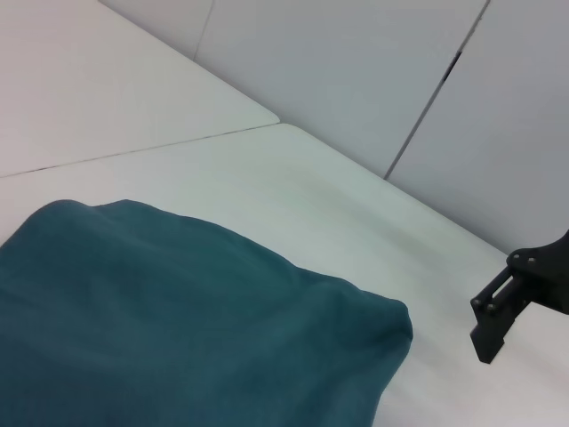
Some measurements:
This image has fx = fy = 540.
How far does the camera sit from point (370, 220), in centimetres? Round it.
66
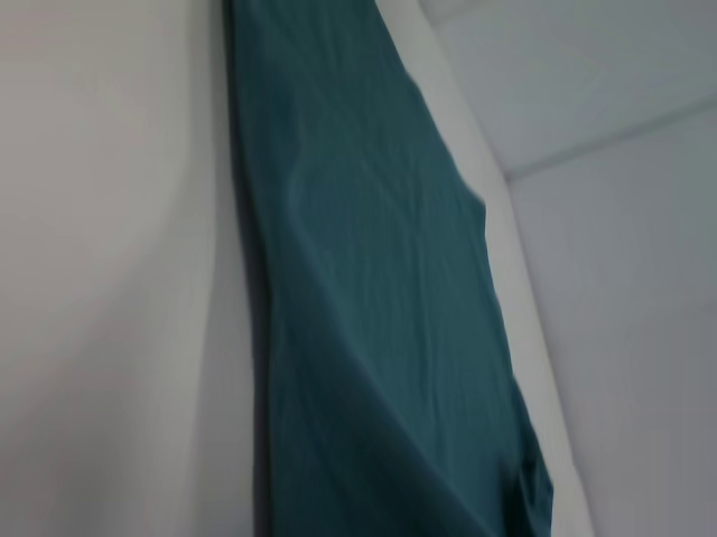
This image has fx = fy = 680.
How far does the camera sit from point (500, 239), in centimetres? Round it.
101
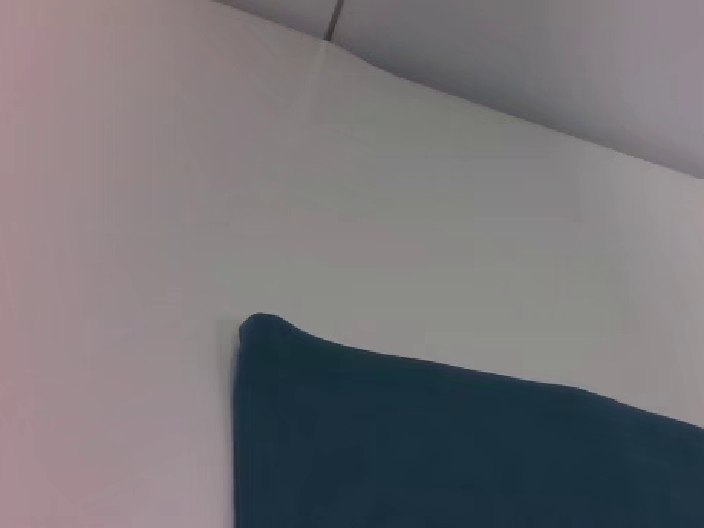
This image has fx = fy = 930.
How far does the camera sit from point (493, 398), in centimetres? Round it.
45
